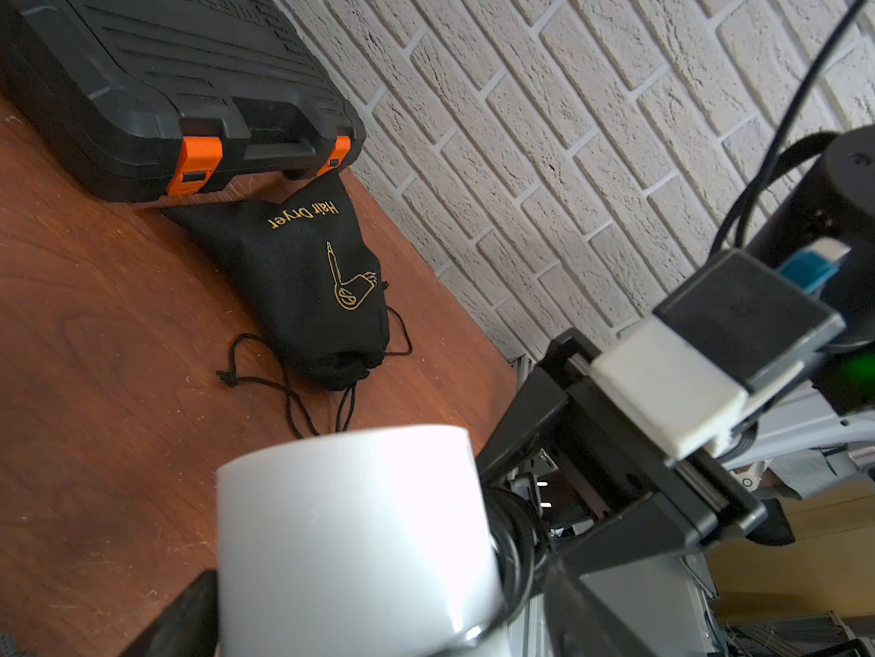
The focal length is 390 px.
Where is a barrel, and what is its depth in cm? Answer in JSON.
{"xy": [346, 543], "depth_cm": 6.9}
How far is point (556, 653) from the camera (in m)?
0.09
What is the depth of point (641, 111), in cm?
53.0
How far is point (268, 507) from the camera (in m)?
0.07
